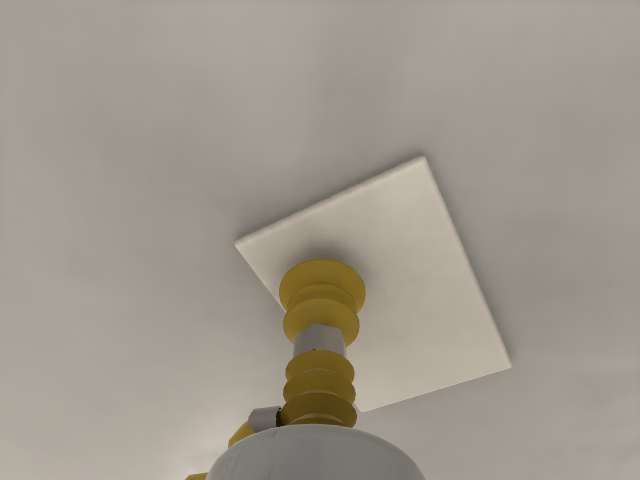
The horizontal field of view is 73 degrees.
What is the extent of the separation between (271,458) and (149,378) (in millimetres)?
118

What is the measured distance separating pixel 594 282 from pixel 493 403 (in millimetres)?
63

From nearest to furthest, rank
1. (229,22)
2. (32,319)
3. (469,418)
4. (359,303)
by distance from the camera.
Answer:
(229,22) < (359,303) < (32,319) < (469,418)

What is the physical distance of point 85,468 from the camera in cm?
20.0

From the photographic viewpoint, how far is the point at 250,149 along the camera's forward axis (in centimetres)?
11.4

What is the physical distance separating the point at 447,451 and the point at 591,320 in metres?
0.085

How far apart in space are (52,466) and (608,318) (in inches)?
9.49

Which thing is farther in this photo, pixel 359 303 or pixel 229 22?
pixel 359 303

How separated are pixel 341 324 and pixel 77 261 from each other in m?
0.087

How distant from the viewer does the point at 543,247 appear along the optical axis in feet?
0.420

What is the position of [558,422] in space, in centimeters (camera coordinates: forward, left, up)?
(17.4, -9.6, -7.4)

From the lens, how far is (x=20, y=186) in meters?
0.121

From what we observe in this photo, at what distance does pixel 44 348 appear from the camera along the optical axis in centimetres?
15.7

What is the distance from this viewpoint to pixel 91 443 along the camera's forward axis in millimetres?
189

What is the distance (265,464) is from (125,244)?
0.091m

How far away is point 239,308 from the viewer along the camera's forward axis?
14.4 centimetres

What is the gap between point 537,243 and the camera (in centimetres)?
12.7

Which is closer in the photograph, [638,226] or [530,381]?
[638,226]

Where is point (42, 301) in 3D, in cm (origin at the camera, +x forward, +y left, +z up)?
(14.4, 9.3, -2.1)

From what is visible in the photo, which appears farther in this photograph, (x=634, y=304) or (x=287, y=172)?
(x=634, y=304)

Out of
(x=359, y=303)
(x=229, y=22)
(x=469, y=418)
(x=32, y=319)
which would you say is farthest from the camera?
(x=469, y=418)

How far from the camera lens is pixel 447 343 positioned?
147 mm

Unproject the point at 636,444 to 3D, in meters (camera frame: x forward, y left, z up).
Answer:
(0.180, -0.133, -0.086)
